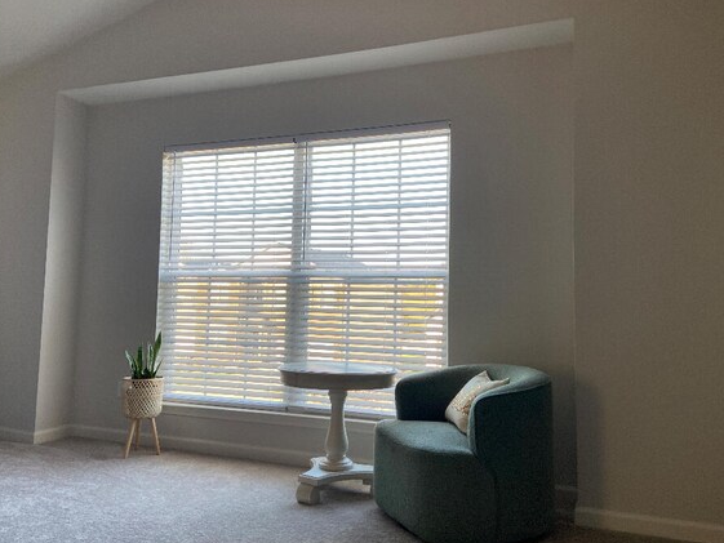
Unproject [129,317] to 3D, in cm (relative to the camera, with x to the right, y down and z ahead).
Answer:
(-173, 34, 461)

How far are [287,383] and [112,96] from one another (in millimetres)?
2786

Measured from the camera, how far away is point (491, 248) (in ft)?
11.9

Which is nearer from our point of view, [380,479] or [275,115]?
[380,479]

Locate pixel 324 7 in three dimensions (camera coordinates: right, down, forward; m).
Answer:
(-0.23, -1.64, 3.82)

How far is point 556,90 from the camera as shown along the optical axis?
11.6 ft

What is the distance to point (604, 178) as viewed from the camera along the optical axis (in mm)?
3056

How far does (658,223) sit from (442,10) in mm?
1681

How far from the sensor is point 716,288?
9.29ft

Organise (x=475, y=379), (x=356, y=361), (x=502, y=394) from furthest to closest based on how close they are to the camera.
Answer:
(x=356, y=361) → (x=475, y=379) → (x=502, y=394)

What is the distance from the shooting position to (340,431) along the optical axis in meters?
3.42

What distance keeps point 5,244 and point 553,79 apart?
402 cm

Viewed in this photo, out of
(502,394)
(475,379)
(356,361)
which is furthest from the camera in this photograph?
(356,361)

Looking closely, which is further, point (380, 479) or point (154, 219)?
point (154, 219)

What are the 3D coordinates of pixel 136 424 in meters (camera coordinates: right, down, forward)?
(-1.50, 1.02, 4.14)

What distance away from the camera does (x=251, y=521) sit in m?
2.91

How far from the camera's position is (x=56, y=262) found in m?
4.58

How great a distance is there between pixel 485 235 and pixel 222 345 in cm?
199

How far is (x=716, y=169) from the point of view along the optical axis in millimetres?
2866

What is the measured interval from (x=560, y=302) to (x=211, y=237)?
96.3 inches

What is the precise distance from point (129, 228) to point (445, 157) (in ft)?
8.03

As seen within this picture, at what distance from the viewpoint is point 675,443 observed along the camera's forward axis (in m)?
2.85

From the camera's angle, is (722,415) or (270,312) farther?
(270,312)
